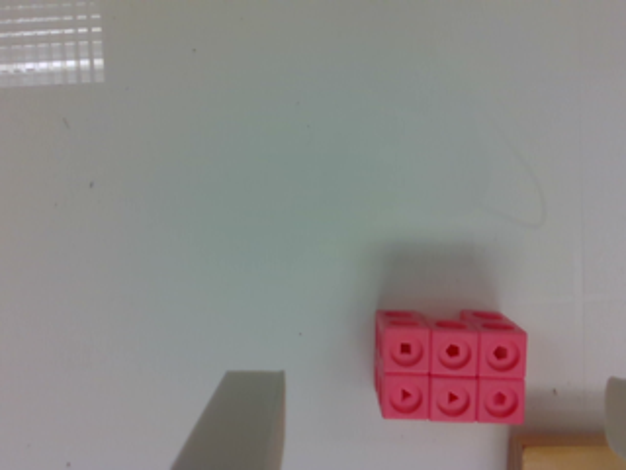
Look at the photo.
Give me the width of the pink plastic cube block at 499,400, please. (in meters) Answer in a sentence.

The real-world width of the pink plastic cube block at 499,400 is close to 0.019 m.

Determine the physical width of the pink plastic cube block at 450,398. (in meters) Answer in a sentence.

The width of the pink plastic cube block at 450,398 is 0.019 m.

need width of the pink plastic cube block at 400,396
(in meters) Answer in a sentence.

The pink plastic cube block at 400,396 measures 0.020 m across.

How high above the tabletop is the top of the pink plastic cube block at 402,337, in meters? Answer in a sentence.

Measured up from the tabletop, the highest point of the pink plastic cube block at 402,337 is at 0.038 m.

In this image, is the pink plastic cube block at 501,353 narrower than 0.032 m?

Yes.

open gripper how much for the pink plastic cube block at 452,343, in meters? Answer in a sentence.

Edge to edge, the pink plastic cube block at 452,343 spans 0.019 m.

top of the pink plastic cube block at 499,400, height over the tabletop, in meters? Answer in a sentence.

Measured up from the tabletop, the highest point of the pink plastic cube block at 499,400 is at 0.038 m.

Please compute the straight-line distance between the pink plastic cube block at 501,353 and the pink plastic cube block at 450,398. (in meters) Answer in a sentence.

The distance of the pink plastic cube block at 501,353 from the pink plastic cube block at 450,398 is about 0.029 m.

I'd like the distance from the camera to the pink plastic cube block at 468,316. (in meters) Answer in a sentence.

The distance between the lens and the pink plastic cube block at 468,316 is 0.274 m.

